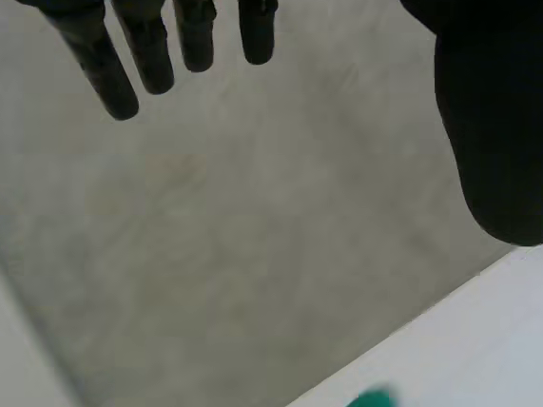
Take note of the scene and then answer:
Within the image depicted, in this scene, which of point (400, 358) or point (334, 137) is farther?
point (334, 137)

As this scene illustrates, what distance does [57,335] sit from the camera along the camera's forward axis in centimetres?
55.6

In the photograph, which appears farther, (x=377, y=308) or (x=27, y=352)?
(x=377, y=308)

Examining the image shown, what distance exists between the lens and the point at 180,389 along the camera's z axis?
578mm

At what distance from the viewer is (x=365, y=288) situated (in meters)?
0.63

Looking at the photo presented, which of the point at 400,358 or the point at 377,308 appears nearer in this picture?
the point at 400,358

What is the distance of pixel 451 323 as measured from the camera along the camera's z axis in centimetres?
55.9

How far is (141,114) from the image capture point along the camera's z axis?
1.944 feet

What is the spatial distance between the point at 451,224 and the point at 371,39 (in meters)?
0.36

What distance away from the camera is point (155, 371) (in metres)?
0.57

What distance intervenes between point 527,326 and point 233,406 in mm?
432

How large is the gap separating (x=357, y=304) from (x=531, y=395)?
284 mm

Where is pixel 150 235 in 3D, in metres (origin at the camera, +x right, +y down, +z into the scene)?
(-0.190, 0.050, 0.584)

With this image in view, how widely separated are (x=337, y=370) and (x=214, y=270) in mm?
261

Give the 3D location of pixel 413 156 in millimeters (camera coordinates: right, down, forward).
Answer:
(249, -83, 657)

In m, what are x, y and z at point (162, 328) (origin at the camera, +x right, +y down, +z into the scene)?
(-0.170, 0.195, 0.579)

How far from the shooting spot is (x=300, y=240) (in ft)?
2.03

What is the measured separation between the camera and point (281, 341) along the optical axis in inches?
23.80

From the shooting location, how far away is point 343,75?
0.65 metres

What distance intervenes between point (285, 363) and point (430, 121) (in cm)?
48.7

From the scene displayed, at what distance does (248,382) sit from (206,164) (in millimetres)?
357
